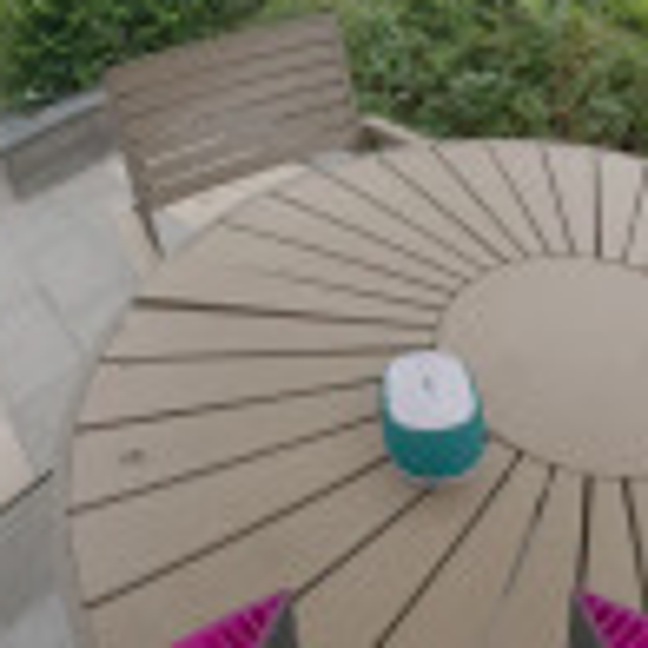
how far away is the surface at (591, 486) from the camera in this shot roughly 30.7cm
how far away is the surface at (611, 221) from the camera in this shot roughly 52.4cm
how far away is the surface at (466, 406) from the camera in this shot roughly 32.4cm
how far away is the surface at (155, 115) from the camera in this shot roughly 96.6cm
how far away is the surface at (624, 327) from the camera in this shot roughly 40.3cm
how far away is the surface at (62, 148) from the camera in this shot roughly 259.3cm
